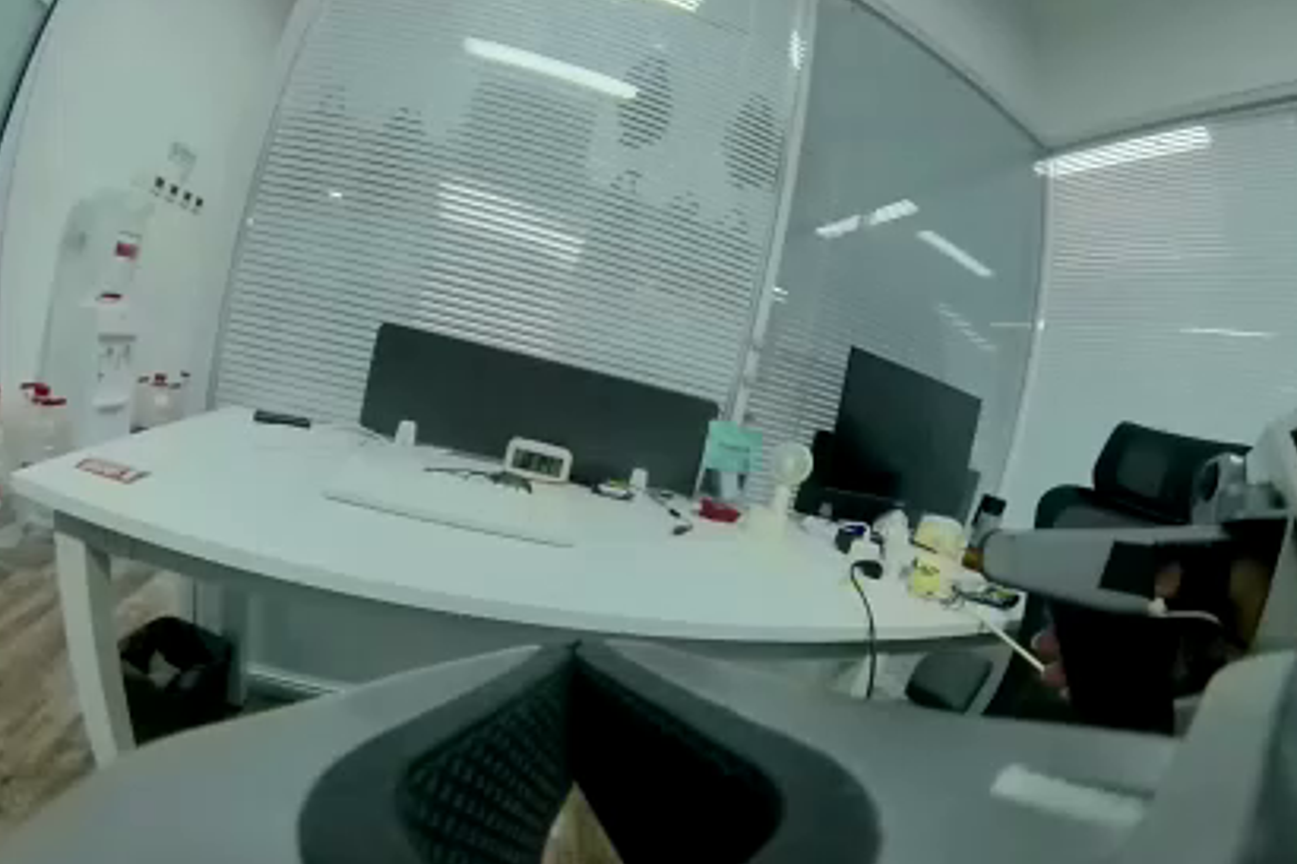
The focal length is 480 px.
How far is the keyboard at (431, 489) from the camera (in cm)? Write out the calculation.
Actual size ≈ 35.2 cm
Edges: (341, 470), (563, 517)
Size in the image = √((563 − 341)² + (517 − 470)²) = 227 px
Distance = focal length × actual size / size in the image = 480 × 35.2 / 227 = 74.4 cm
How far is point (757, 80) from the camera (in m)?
1.128
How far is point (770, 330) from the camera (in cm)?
119.9
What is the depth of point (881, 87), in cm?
120.3
